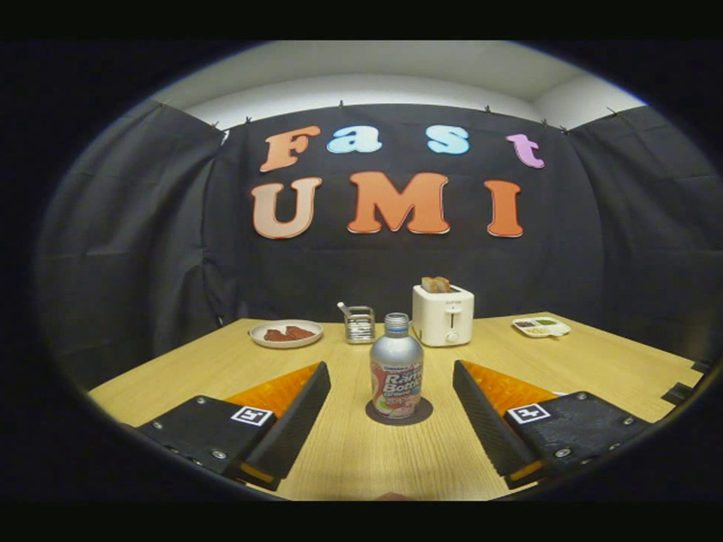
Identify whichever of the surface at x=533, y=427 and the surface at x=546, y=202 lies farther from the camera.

surface at x=546, y=202

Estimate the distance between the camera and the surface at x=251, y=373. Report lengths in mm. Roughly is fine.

453

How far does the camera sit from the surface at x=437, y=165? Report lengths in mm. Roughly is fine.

872

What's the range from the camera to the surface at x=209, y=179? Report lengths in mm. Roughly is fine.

954

